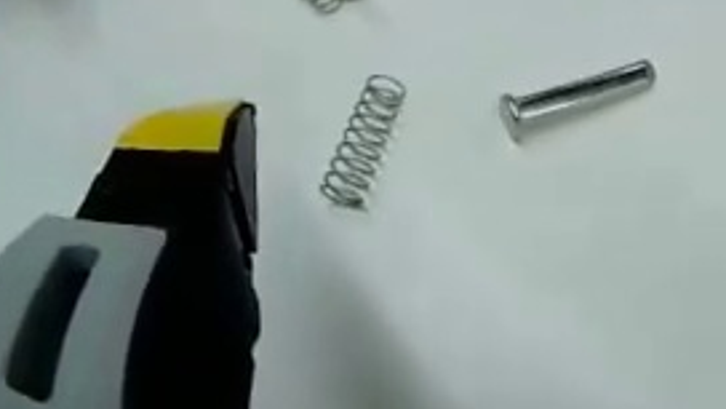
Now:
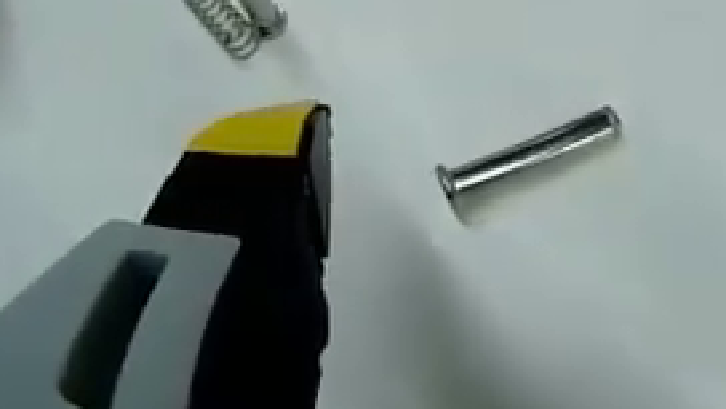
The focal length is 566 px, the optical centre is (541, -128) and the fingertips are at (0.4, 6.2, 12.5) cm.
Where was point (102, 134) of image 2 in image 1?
[180, 71]
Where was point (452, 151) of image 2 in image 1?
[516, 85]
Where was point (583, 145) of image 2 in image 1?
[624, 91]
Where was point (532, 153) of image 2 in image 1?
[583, 92]
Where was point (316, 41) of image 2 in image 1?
[395, 4]
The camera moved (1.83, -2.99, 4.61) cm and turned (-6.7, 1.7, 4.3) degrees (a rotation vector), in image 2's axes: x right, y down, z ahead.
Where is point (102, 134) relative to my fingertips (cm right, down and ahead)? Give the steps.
In image 1: (180, 71)
Lens distortion: too large to triangulate
Depth: about 15.6 cm
Right of the camera: about -17.5 cm
Down from the camera: about 10.4 cm
Offset = (right, down, depth) - fingertips = (-17.5, 10.4, 15.6) - (0.4, 6.2, 12.5) = (-17.9, 4.2, 3.1) cm
Is that point where the fingertips would close? no
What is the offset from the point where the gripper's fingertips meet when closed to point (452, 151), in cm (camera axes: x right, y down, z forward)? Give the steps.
In image 1: (516, 85)
Lens distortion: too large to triangulate
Depth: about 16.7 cm
Right of the camera: about -2.9 cm
Down from the camera: about 9.1 cm
Offset = (right, down, depth) - fingertips = (-2.9, 9.1, 16.7) - (0.4, 6.2, 12.5) = (-3.3, 2.9, 4.2) cm
Is that point where the fingertips would close? no
